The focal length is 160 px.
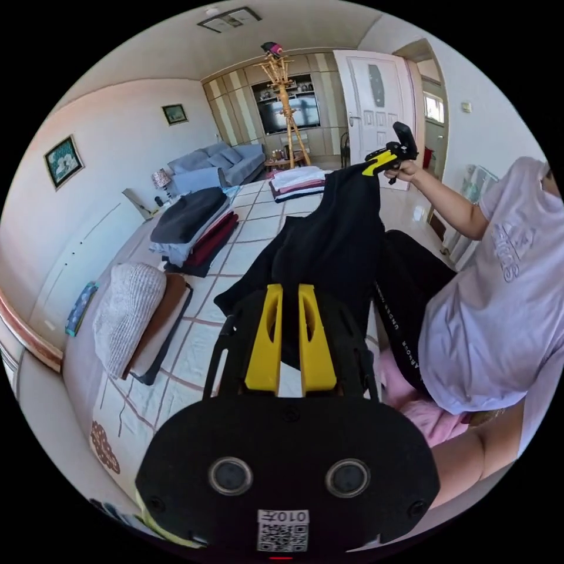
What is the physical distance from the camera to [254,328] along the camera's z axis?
0.086 m

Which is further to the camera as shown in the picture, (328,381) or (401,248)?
(401,248)

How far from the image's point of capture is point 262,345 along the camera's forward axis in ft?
0.254

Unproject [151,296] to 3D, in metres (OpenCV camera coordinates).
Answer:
(-0.354, 0.021, 0.357)

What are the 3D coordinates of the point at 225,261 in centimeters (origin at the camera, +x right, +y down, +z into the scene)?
(-22.1, -10.4, 60.1)

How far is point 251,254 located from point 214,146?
10.967 feet

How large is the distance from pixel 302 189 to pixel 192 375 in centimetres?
91.0

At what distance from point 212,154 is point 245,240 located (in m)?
2.920

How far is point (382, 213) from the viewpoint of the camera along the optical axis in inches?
60.84

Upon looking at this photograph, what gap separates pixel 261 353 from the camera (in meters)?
0.073

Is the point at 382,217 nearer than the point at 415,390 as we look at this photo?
No

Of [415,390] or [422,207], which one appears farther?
[422,207]

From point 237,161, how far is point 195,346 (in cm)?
340.6

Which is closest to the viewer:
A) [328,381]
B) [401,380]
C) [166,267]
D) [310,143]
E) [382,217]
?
[328,381]

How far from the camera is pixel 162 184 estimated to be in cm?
154.9

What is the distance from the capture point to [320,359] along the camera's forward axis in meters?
0.070

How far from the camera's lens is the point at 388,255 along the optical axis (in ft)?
1.608

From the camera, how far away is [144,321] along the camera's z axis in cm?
33.1

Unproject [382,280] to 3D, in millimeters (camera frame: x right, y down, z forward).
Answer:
(319, -26, 475)

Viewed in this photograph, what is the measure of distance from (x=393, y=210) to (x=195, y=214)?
205.5cm

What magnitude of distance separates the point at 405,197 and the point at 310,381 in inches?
104.72

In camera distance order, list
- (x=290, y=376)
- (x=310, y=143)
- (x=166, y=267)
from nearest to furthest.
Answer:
(x=290, y=376), (x=166, y=267), (x=310, y=143)

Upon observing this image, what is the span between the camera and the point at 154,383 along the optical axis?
35.1 cm
